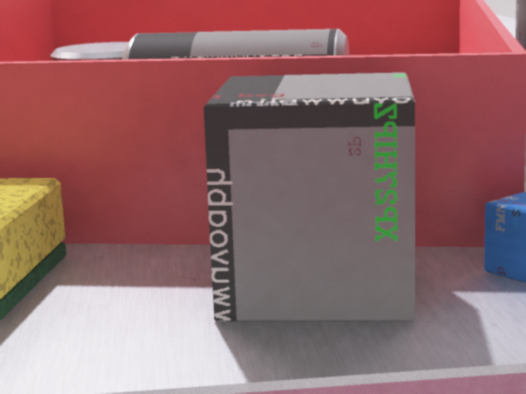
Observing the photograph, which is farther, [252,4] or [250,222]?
[252,4]

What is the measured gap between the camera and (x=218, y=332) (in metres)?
0.33

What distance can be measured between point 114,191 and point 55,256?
40 mm

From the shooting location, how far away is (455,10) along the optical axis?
3.186 feet

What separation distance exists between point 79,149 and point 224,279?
0.12m

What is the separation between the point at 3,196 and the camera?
0.39 metres

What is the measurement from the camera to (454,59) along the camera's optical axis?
0.40 m

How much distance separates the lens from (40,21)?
99.8 centimetres

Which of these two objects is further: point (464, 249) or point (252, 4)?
point (252, 4)

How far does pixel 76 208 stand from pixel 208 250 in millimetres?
58

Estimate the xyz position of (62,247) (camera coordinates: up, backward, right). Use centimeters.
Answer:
(-2.0, -41.5, -7.8)

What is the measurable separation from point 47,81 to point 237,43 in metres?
0.17

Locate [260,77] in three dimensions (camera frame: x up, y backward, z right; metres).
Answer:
(0.043, -0.381, -0.001)

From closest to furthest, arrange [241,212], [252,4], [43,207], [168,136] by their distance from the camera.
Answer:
[241,212] → [43,207] → [168,136] → [252,4]

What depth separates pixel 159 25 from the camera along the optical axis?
101.4 cm

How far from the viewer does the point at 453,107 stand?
1.316ft

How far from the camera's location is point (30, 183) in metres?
0.41
